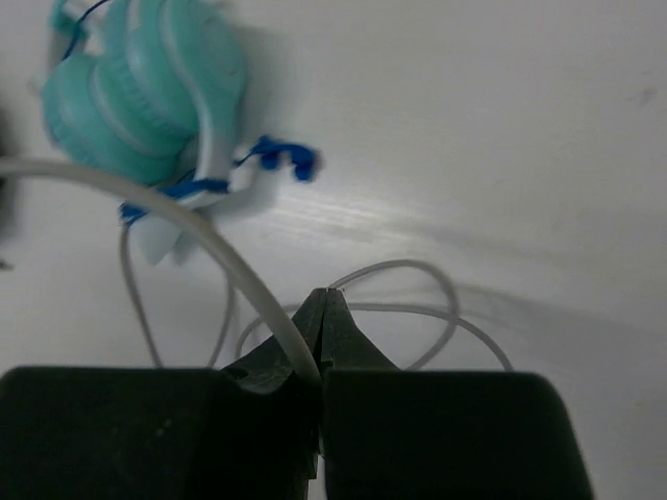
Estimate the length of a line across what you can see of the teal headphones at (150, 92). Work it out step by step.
Physical span ≈ 11.9 cm
Edges: (42, 92), (242, 92)
Span in pixels = 242 - 42 = 200 px
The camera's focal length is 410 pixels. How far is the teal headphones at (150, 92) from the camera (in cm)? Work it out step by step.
Distance = focal length · physical span / span in pixels = 410 · 11.9 / 200 = 24.4 cm
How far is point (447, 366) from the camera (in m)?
0.24
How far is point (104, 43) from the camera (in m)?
0.23
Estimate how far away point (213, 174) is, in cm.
24.8
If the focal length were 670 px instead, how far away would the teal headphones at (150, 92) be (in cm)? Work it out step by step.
Distance = focal length · physical span / span in pixels = 670 · 11.9 / 200 = 39.9 cm
